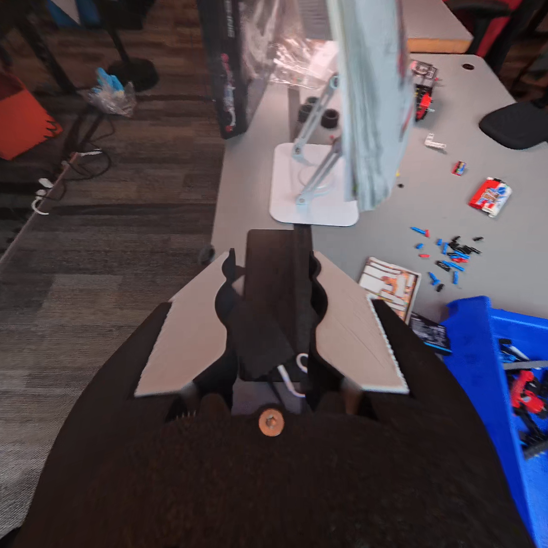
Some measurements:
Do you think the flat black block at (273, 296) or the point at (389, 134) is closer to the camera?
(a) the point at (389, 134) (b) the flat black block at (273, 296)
(a) the point at (389, 134)
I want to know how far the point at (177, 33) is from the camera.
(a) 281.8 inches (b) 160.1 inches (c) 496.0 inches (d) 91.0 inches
(d) 91.0 inches
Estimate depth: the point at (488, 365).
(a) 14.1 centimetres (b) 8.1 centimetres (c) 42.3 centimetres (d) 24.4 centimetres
(d) 24.4 centimetres
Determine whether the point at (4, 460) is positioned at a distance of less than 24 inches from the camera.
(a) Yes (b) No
(b) No
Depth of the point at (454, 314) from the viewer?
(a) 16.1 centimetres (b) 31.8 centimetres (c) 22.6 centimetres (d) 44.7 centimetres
(b) 31.8 centimetres
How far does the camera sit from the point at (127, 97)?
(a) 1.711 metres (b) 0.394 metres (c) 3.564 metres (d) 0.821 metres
(a) 1.711 metres
